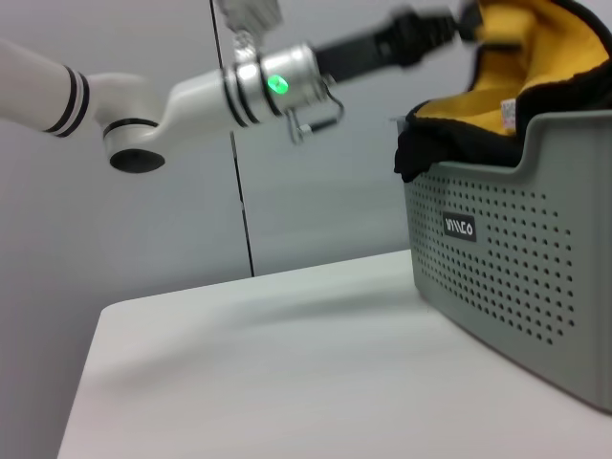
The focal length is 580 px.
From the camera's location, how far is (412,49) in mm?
491

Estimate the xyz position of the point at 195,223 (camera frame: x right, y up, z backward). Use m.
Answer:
(-0.166, 0.011, -0.823)

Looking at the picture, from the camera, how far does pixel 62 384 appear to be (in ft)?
2.698

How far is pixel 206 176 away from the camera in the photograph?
813 millimetres

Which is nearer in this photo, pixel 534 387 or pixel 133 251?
pixel 534 387

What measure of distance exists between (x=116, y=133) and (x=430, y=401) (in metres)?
0.336

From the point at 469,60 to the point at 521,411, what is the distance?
59.9 cm

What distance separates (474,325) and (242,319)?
0.867 feet

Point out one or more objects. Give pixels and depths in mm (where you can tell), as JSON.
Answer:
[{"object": "towel", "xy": [522, 91]}, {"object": "small white tag", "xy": [511, 115], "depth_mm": 467}]

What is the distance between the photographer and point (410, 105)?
854 mm

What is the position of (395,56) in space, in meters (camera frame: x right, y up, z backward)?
(0.071, 0.148, -0.495)

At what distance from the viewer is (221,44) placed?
2.594 feet

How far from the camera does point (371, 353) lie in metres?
0.525

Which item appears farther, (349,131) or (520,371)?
(349,131)

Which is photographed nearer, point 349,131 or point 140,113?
point 140,113

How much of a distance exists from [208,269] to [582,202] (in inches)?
22.90

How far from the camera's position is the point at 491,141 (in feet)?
1.446

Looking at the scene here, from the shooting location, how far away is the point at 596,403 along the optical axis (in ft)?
1.258
